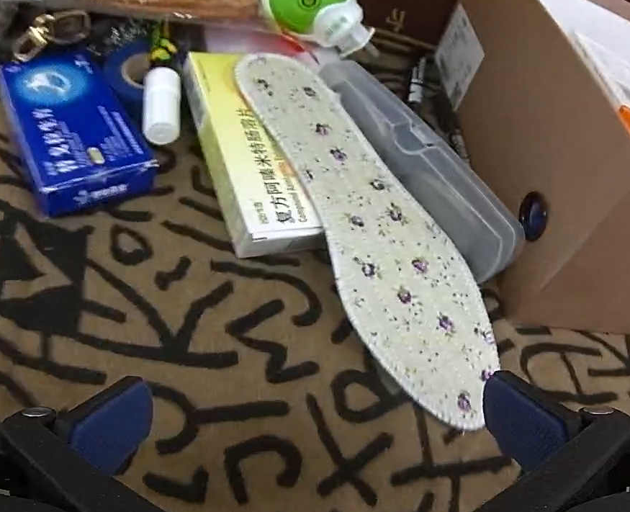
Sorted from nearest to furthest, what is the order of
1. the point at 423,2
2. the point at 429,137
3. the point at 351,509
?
1. the point at 351,509
2. the point at 429,137
3. the point at 423,2

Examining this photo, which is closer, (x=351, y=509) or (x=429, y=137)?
(x=351, y=509)

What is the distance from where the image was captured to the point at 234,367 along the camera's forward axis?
20.7 cm

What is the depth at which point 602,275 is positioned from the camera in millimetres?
241

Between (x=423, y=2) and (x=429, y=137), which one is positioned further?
(x=423, y=2)

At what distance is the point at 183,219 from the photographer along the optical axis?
24.7 centimetres

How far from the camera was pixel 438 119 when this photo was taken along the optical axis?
372 millimetres

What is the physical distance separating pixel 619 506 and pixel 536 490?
13 mm

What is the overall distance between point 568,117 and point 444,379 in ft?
0.465

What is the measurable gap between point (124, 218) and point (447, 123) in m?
0.234

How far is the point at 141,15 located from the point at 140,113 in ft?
0.195

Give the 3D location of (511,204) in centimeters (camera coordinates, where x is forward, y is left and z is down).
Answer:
(28.7, -11.0, -2.9)

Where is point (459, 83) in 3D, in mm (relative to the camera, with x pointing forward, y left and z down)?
(375, -107, -128)

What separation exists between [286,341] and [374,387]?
42 millimetres

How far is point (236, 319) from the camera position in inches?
8.70

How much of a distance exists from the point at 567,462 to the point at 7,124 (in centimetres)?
28.5

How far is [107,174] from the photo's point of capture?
0.228m

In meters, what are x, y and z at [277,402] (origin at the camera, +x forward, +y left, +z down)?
(0.202, 0.014, 0.057)

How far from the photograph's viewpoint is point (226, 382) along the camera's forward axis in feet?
0.661

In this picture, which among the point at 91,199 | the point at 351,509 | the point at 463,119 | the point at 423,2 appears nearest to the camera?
the point at 351,509

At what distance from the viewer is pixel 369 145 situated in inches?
11.28

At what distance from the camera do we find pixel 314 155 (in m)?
0.265

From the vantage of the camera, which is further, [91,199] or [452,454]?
[91,199]
